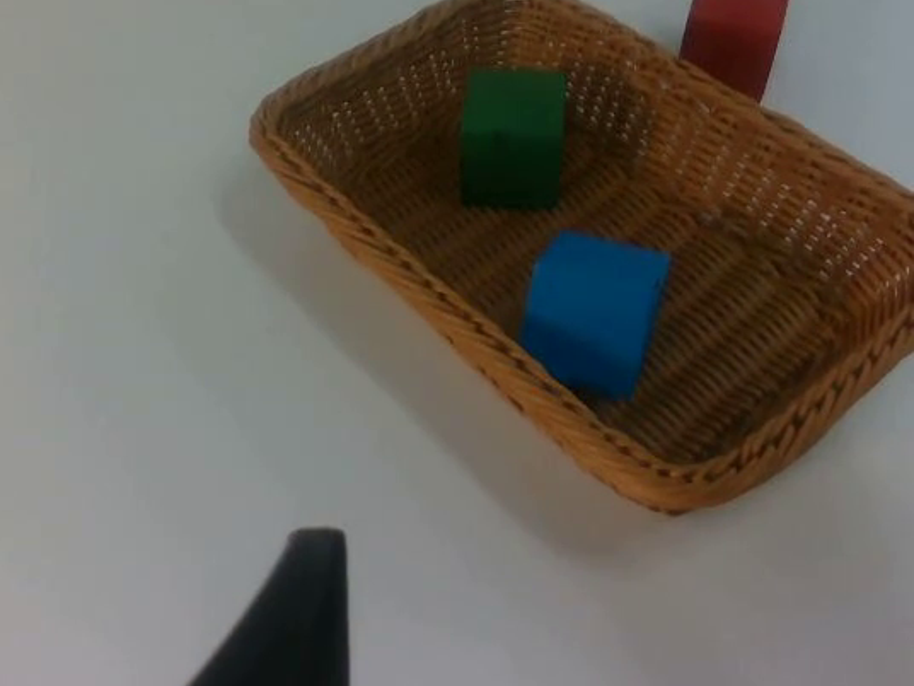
Assuming the basket at x=786, y=316 stays put, should the red cube at x=737, y=9 be carried down or up in the picture to reach it?
Answer:
down
Which direction, right or left, gets the basket at x=786, y=316 over to the green cube at x=514, y=108?
Answer:
left
left or right: which way does the blue cube at x=594, y=299 go to reach the basket at x=786, y=316?
Answer:
right
If the red cube at x=737, y=9 were picked up and set down at the blue cube at x=594, y=299, which way would it have moved across the image: left or right?
Answer:
left
